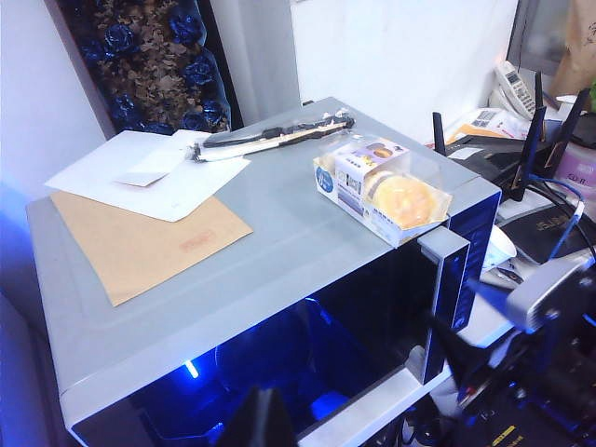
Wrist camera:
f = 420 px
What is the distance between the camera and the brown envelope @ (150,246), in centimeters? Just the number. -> 42.5
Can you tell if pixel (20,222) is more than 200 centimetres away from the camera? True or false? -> false
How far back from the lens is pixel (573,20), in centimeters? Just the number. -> 96.2
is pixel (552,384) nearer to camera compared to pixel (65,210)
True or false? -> true
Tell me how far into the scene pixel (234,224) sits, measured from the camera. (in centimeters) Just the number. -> 43.8
